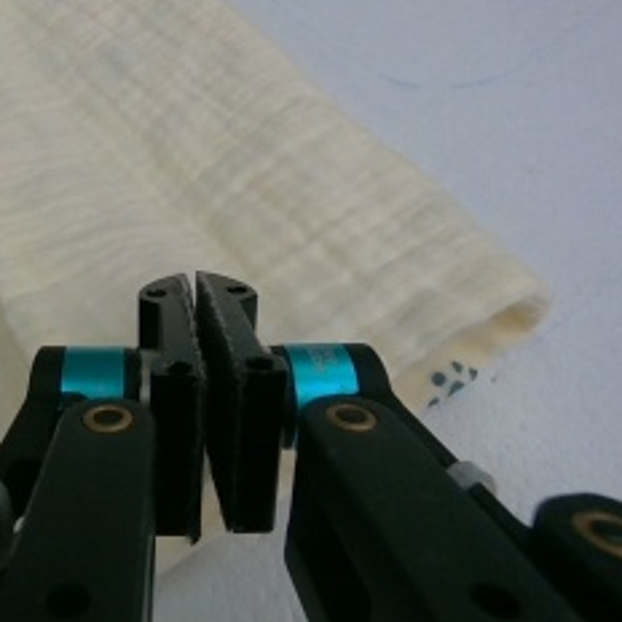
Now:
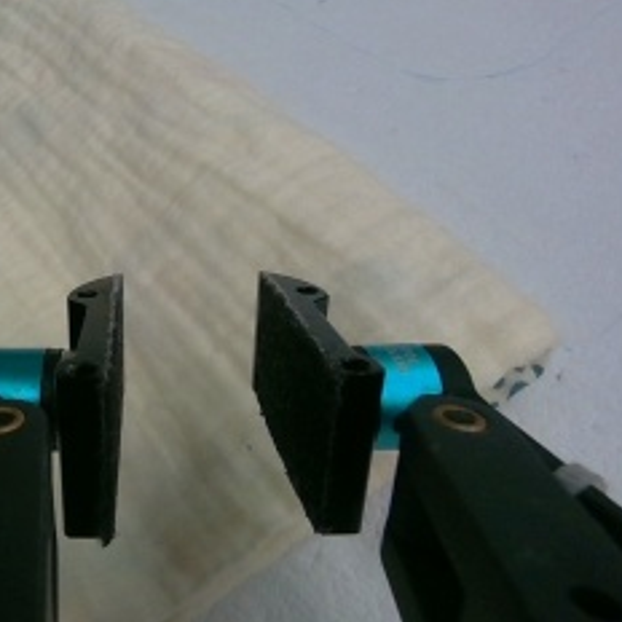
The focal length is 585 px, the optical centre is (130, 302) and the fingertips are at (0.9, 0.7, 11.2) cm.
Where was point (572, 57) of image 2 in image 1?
[537, 73]
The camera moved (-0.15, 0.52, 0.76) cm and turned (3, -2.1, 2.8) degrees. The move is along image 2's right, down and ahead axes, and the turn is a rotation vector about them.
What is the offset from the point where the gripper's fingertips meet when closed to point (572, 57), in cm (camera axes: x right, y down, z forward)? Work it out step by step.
Same point in image 1: (537, 73)
Lens distortion: small
Corrected for the turn = (537, 73) rotated by (-3, 2.1, -2.8) degrees = (550, 82)
Parallax in y = 82 - 57 = 25 px
Pixels from centre = 82 - 302 = -220 px
Depth = (focal length * move down - pixels from centre * move ahead) / parallax = (585 * 0.52 - (-220) * 0.76) / 25 = (304.2 - (-167.2)) / 25 = 471.4 / 25 = 18.9 cm
Right of the camera ~ 14.5 cm
Down from the camera ~ -8.0 cm
Offset = (right, down, depth) - fingertips = (14.5, -8.0, 18.9) - (0.9, 0.7, 11.2) = (13.6, -8.7, 7.7) cm
Would the fingertips close on that exact spot? no
